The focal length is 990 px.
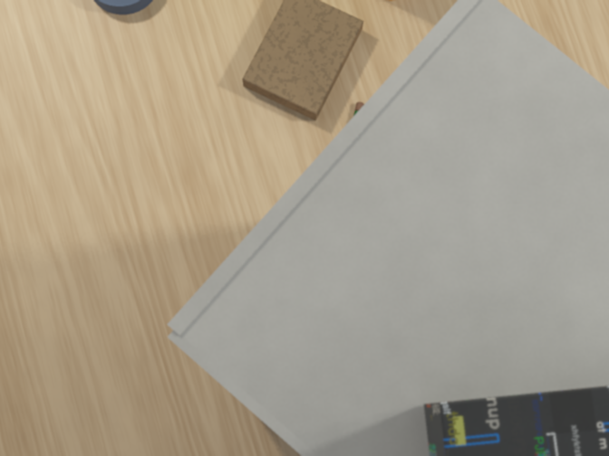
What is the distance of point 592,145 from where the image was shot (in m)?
0.40

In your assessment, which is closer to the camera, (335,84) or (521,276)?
(521,276)

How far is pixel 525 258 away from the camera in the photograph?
38.6cm

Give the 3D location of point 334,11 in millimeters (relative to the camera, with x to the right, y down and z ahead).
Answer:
(27, -190, 869)

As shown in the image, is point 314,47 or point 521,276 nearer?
point 521,276

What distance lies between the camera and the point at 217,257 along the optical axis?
33.41 inches

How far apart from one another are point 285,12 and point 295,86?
6.8cm

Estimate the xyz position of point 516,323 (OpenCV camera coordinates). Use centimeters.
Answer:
(8.2, 3.7, 38.1)

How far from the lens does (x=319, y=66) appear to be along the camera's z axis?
2.819 ft

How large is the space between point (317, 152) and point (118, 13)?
8.55 inches

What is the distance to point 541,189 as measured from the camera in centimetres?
39.1

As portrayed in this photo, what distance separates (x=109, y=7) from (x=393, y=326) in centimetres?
58.5

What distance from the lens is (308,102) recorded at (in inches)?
33.58

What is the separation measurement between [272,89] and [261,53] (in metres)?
0.03

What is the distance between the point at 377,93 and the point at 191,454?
1.640ft

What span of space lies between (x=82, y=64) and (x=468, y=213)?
572mm

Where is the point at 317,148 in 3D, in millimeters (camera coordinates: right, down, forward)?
(12, -69, 868)

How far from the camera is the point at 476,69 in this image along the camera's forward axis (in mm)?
400

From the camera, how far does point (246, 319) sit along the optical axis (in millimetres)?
380

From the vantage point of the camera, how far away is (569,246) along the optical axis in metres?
0.39
